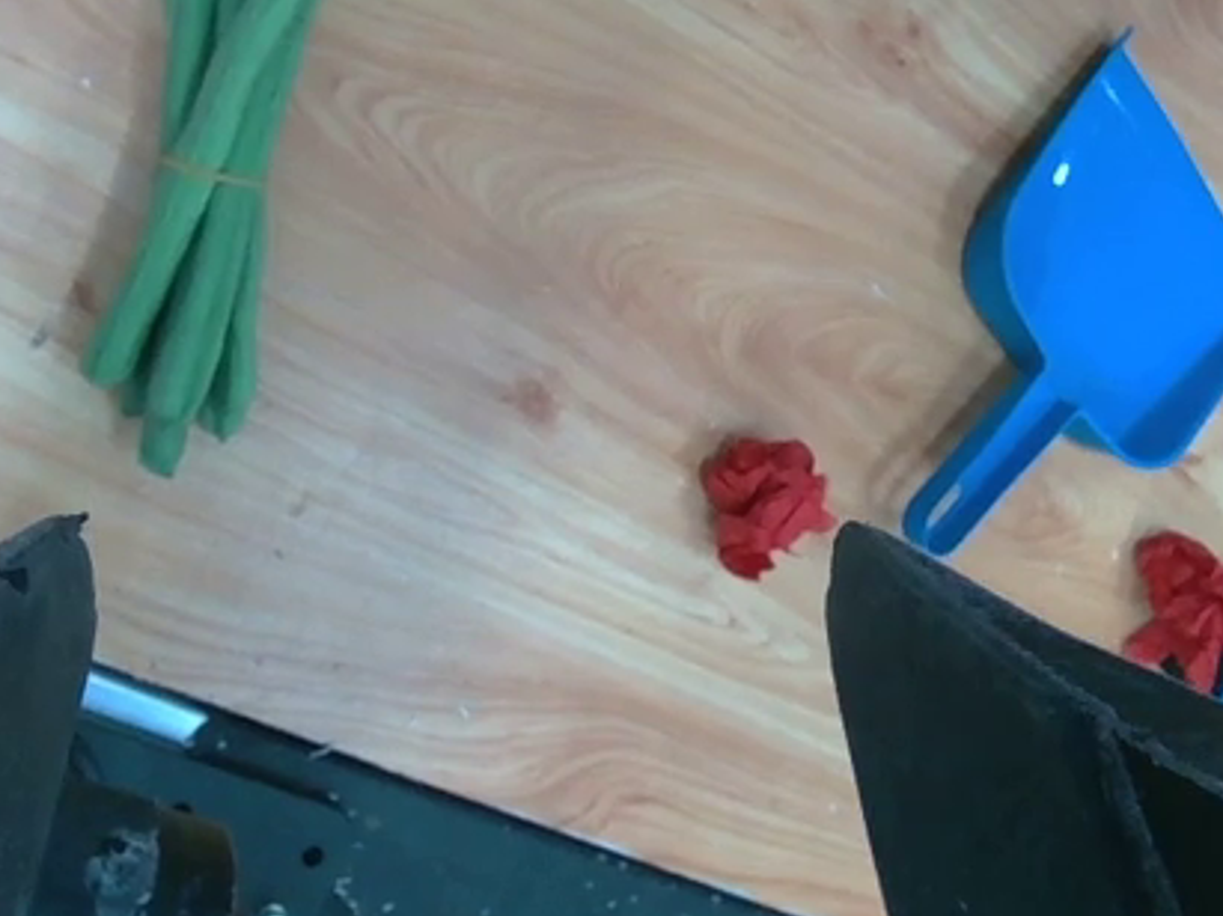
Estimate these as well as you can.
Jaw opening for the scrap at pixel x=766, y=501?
approx. 3.4 centimeters
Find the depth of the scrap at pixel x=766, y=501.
approx. 38.3 centimeters
